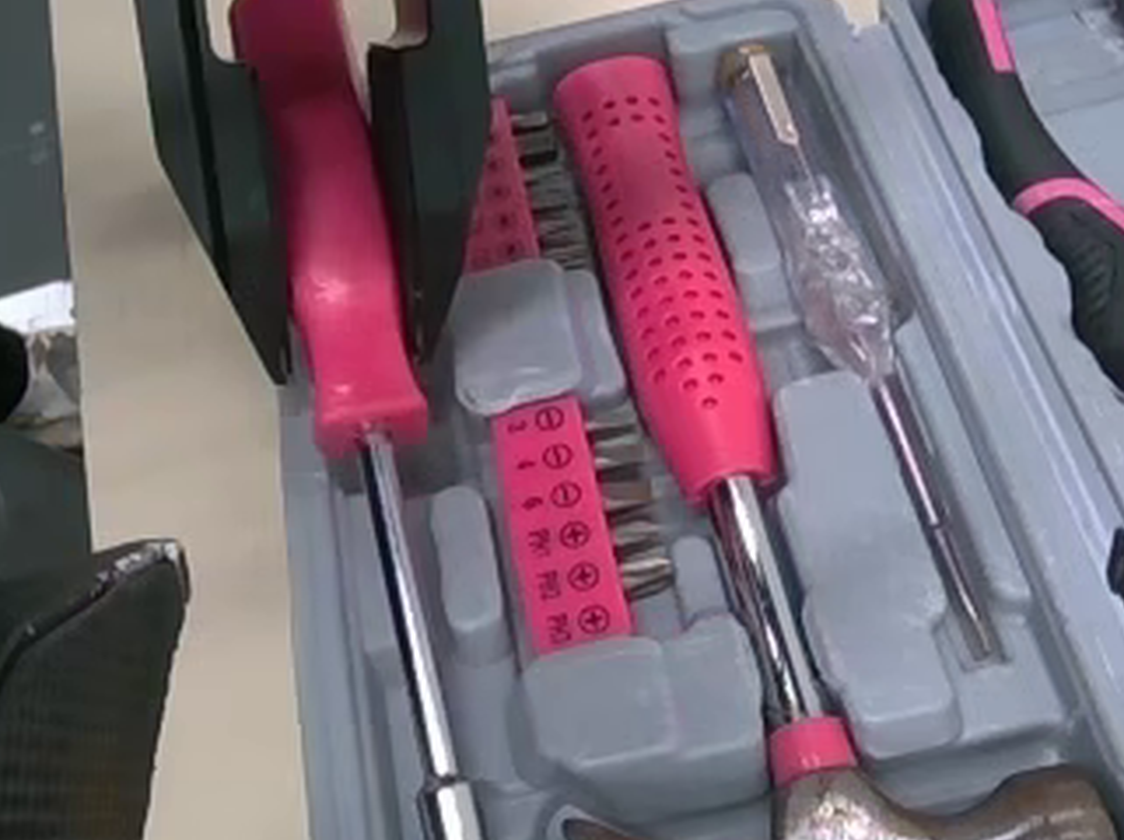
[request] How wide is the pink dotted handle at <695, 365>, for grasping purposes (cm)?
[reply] 2.1 cm
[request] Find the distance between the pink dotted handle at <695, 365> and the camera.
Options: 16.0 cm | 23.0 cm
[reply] 23.0 cm
